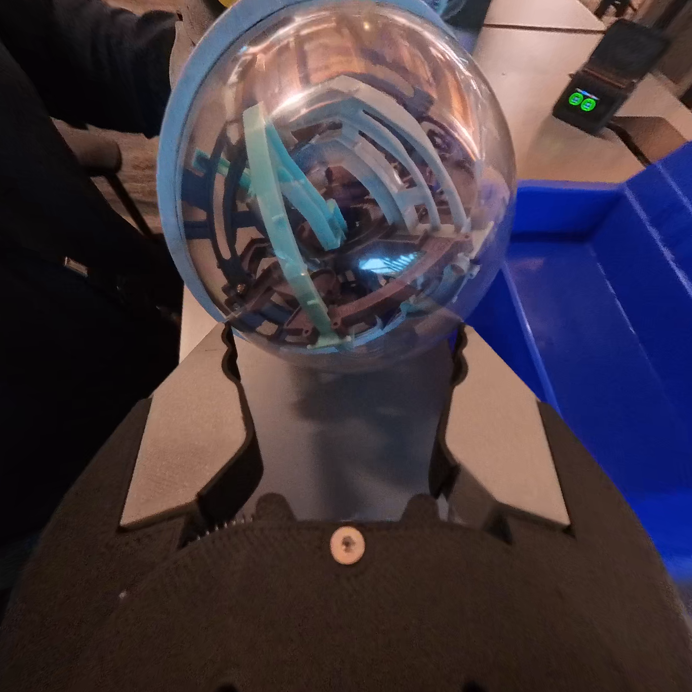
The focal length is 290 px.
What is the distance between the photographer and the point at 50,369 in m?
0.215

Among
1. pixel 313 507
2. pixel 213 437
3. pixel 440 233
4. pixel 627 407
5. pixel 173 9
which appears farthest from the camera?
pixel 173 9

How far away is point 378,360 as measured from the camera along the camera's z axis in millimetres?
120

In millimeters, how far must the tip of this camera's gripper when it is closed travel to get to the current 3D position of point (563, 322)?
239

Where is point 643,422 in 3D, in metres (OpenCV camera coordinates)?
(0.246, 0.063, 0.240)

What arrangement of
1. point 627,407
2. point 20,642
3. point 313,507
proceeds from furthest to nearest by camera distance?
1. point 627,407
2. point 313,507
3. point 20,642

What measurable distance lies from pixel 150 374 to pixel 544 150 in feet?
1.842

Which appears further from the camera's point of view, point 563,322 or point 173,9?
point 173,9

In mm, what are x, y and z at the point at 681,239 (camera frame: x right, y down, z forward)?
(282, -90, 244)

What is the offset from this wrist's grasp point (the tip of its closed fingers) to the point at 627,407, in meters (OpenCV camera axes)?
(0.237, 0.066, 0.091)

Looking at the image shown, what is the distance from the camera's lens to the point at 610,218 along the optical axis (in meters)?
0.298

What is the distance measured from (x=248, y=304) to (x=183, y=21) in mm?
204

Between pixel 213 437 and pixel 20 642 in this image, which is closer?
pixel 20 642

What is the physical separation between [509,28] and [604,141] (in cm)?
32.7

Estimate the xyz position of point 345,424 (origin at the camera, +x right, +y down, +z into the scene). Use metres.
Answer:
(0.000, 0.058, 0.217)

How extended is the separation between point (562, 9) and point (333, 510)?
1003 millimetres

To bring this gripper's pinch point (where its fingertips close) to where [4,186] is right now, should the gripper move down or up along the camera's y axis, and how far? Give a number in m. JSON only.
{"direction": "up", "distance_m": 0.093}

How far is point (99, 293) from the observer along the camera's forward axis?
25.2 centimetres

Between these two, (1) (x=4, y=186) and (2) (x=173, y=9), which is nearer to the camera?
(1) (x=4, y=186)

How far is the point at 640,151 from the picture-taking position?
41.2 cm

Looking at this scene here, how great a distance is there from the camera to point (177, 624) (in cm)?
4.1

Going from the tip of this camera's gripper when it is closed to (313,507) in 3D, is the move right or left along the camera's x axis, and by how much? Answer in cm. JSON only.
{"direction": "left", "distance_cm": 2.1}

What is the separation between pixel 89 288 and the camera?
24.4 cm

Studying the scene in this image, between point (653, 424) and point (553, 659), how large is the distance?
30.4 cm

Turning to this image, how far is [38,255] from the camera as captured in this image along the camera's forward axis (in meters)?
0.213

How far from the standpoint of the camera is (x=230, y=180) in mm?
97
